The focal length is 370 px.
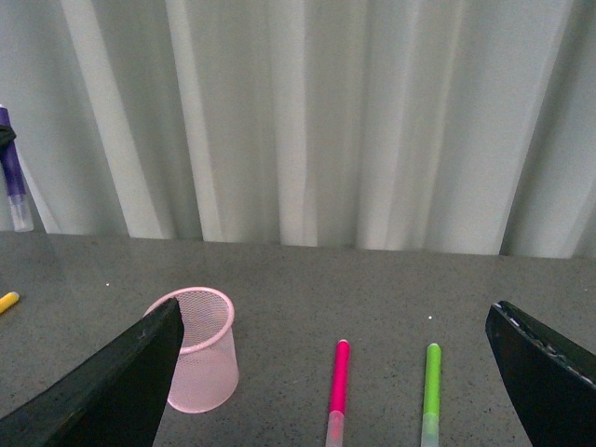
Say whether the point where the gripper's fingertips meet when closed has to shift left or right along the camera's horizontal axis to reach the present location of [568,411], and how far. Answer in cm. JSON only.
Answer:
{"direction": "right", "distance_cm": 4.6}

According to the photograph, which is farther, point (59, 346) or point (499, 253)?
point (499, 253)

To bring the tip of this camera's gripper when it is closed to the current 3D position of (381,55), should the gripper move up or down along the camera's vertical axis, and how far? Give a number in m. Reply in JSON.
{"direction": "up", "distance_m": 0.262}

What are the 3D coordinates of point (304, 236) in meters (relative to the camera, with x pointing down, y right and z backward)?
(0.014, 0.012, -0.648)

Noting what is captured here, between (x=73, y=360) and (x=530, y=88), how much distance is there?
0.669 m

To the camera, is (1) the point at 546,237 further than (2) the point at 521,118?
Yes

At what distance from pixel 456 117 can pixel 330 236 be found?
28.3 cm

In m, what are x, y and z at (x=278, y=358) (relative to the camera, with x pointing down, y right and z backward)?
(0.155, -0.023, -0.439)

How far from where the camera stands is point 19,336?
0.474m

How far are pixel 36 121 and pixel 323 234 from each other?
1.642 ft

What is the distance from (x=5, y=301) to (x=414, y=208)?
2.091 ft

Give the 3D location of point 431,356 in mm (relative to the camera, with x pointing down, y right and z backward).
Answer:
(148, 154, -426)

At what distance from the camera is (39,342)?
465 millimetres

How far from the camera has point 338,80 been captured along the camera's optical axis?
0.550 m

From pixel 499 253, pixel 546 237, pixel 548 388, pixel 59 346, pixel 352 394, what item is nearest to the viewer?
pixel 548 388

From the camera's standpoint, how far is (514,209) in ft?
2.009

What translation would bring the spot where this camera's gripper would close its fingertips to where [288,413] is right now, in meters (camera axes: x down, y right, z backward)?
(0.168, -0.018, -0.277)

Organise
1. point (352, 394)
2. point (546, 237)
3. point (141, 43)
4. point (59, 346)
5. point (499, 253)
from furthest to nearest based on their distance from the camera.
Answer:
1. point (499, 253)
2. point (546, 237)
3. point (141, 43)
4. point (59, 346)
5. point (352, 394)

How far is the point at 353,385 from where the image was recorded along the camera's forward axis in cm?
40.7

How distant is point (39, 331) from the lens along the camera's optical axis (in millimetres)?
483

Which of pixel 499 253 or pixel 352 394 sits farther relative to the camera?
pixel 499 253

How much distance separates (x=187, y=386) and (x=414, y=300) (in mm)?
327

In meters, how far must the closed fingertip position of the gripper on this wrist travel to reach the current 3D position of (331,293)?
0.449

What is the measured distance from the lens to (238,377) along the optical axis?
1.360 ft

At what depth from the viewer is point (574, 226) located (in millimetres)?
577

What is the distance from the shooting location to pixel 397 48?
19.23 inches

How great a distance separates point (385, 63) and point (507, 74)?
0.526 feet
